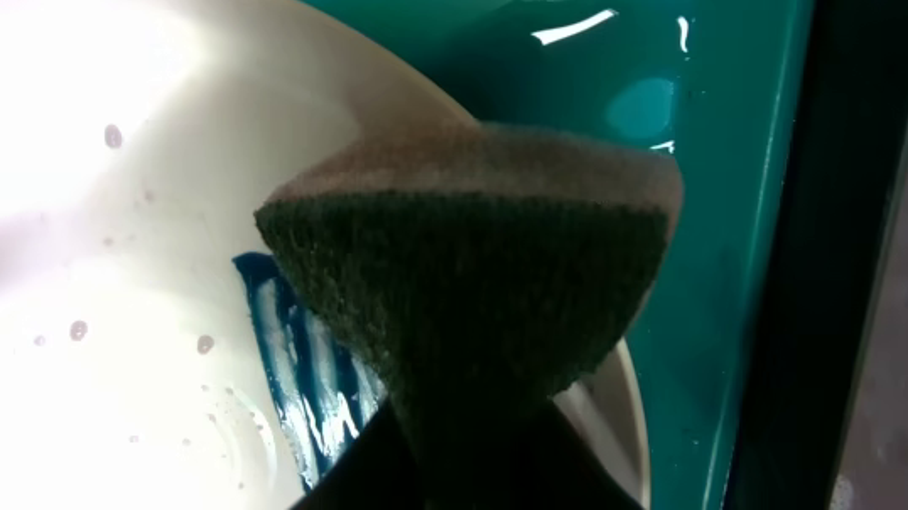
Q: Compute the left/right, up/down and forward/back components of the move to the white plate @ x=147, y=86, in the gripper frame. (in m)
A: left 0.06 metres, up 0.05 metres and forward 0.02 metres
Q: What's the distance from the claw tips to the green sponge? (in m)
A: roughly 0.04 metres
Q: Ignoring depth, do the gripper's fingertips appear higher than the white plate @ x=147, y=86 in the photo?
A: no
